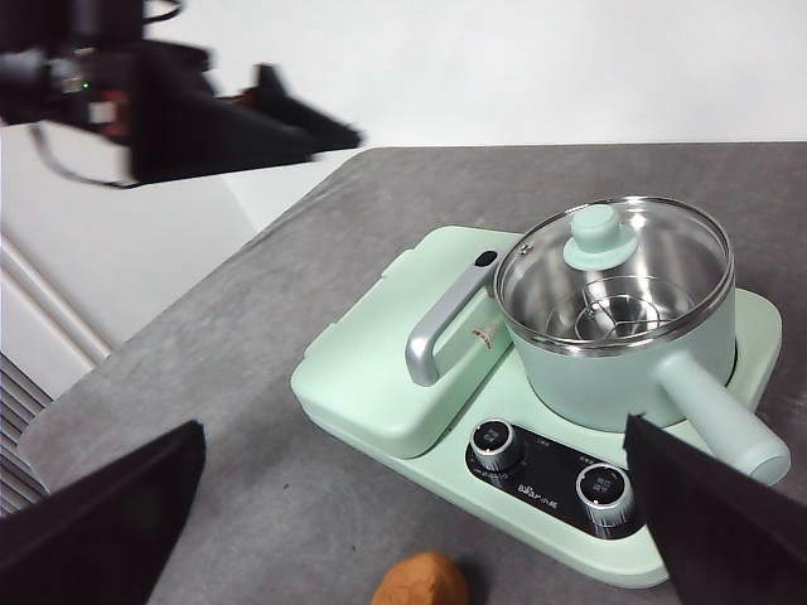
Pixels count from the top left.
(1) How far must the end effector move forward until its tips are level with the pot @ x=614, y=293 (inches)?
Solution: 10.2 in or so.
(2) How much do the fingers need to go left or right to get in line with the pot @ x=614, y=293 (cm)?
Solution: About 13.6 cm right.
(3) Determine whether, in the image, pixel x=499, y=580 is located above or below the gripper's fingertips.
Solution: Pixel x=499, y=580 appears below the gripper's fingertips in the image.
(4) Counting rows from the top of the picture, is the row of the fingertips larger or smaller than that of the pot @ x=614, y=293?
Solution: The row number is larger for the fingertips.
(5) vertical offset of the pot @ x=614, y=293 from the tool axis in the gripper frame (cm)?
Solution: Move 6.3 cm down.
